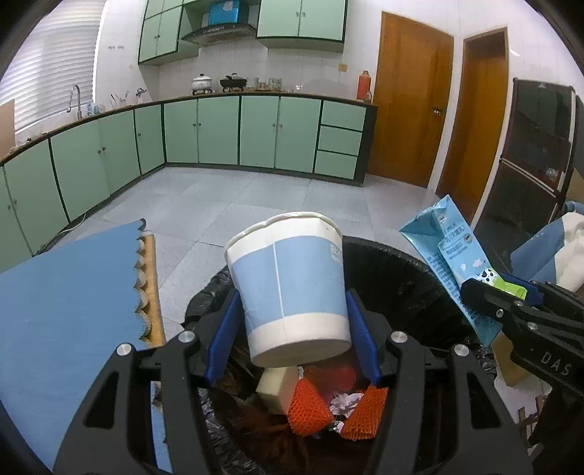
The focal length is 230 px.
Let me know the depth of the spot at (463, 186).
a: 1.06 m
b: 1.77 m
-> b
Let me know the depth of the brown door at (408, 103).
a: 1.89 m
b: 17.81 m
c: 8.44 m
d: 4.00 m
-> a
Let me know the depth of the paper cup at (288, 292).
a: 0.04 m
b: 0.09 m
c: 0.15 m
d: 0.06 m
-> b
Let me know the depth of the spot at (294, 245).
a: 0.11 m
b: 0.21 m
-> a
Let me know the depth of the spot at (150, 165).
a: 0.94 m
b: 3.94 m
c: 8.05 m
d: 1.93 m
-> d
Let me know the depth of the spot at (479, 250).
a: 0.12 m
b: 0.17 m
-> a
